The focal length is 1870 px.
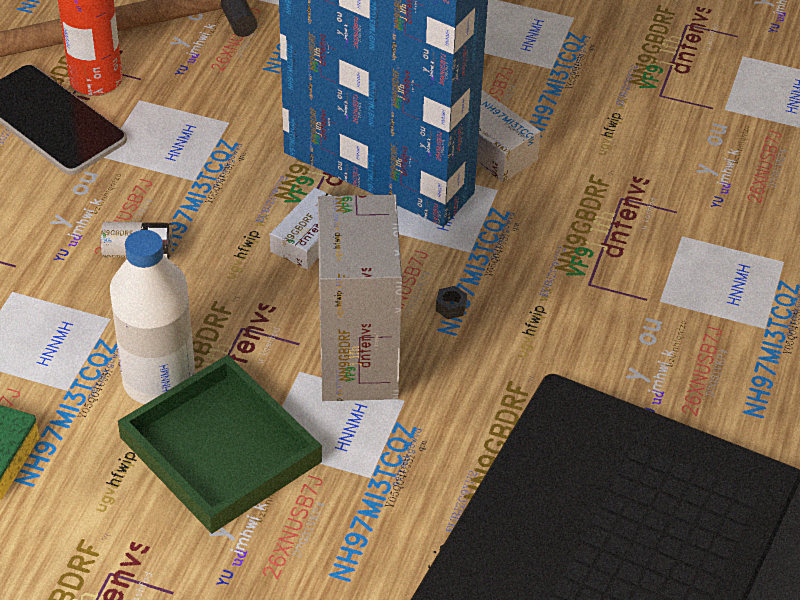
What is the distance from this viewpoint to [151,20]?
193.0cm

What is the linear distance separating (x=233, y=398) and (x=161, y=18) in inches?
20.06

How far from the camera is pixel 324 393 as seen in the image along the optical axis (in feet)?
5.25

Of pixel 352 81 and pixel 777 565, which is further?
pixel 352 81

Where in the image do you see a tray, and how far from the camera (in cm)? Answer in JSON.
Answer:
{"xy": [220, 443], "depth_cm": 157.1}

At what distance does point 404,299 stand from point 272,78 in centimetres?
32.8

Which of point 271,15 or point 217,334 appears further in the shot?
point 271,15

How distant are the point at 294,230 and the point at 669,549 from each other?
0.46 metres

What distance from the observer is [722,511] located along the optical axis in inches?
59.91

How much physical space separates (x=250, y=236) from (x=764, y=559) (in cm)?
56.4

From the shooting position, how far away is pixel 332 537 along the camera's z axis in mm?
1512

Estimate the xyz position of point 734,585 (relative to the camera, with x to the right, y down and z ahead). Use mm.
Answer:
(263, 225, 1475)

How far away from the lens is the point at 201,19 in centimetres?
195.2

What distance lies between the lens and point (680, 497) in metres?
1.53

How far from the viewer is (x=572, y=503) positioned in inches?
60.05

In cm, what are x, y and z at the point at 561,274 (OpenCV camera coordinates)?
(14.8, -2.3, 171.5)

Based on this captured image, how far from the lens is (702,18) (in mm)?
1970

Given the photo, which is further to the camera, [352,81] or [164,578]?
[352,81]
